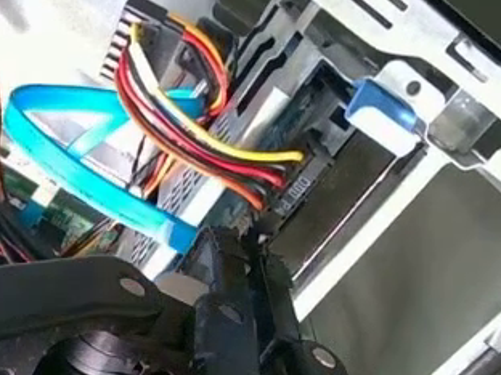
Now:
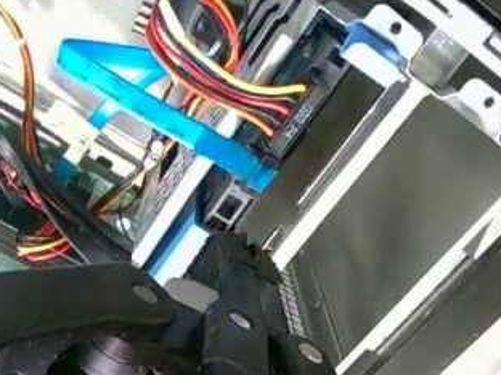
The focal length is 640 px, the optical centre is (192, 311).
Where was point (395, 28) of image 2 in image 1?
[413, 88]
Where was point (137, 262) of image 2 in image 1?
hidden
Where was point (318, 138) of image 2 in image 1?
[316, 211]
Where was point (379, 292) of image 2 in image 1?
[382, 361]
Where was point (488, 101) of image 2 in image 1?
out of view
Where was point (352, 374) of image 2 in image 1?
out of view
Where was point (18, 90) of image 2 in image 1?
out of view
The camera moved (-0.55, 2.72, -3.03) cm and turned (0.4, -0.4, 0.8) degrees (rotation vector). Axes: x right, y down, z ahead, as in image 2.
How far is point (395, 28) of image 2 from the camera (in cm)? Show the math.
Match in image 1: (413, 88)
Lens distortion: small
With the camera's turn undone = (413, 88) rotated by (-0.4, 0.4, -0.8) degrees = (414, 89)
Disparity in y = 89 − 28 = 61 px
Pixels from centre = 89 − 311 = -222 px
Depth = (focal length × move down − pixels from centre × move ahead) ÷ disparity = (640 × 2.72 − (-222) × (-3.03)) ÷ 61 = (1740.8 − 672.66) ÷ 61 = 1068.14 ÷ 61 = 17.5 cm
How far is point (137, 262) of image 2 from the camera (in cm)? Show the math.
Match in image 1: hidden, so can't triangulate
Depth ≈ 22.3 cm
